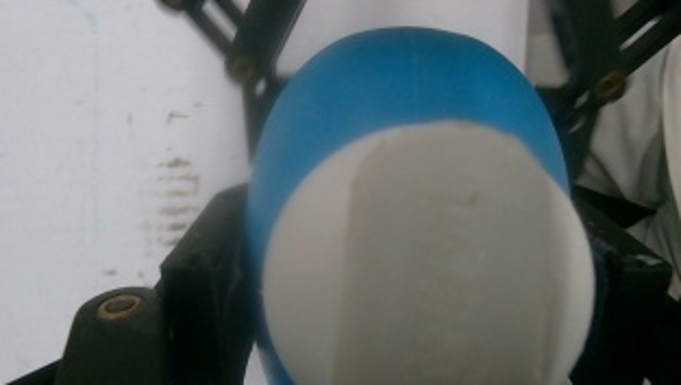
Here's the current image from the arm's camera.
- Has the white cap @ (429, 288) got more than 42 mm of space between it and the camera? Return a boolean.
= true
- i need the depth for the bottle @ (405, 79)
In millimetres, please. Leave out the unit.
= 73
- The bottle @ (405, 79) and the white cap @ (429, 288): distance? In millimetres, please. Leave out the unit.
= 32
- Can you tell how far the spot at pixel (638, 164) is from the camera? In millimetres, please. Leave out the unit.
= 448
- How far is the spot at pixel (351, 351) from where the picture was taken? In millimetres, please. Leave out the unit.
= 67
